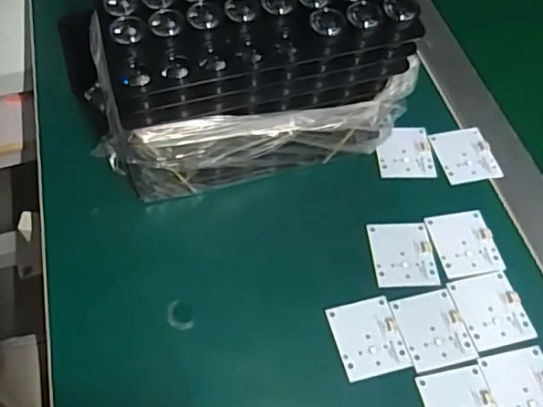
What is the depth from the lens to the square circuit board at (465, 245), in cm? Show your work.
Edges: (452, 213), (477, 276)
True size parallel to the image plane ≈ 5.0 cm
Apparent size = √((477 − 452)² + (276 − 213)²) = 68 px
Focal length ≈ 570 px
Distance from the camera = focal length × true size / apparent size = 570 × 5.0 / 68 = 41.9 cm
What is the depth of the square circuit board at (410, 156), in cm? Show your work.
Edges: (376, 153), (433, 153)
True size parallel to the image plane ≈ 4.6 cm
Apparent size = 433 − 376 = 57 px
Distance from the camera = focal length × true size / apparent size = 570 × 4.6 / 57 = 46.0 cm
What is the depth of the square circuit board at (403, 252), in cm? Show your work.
Edges: (371, 257), (435, 257)
True size parallel to the image plane ≈ 4.6 cm
Apparent size = 435 − 371 = 64 px
Distance from the camera = focal length × true size / apparent size = 570 × 4.6 / 64 = 41.0 cm
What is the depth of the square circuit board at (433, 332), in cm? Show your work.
Edges: (419, 294), (448, 368)
True size parallel to the image plane ≈ 5.4 cm
Apparent size = √((448 − 419)² + (368 − 294)²) = 79 px
Distance from the camera = focal length × true size / apparent size = 570 × 5.4 / 79 = 39.0 cm
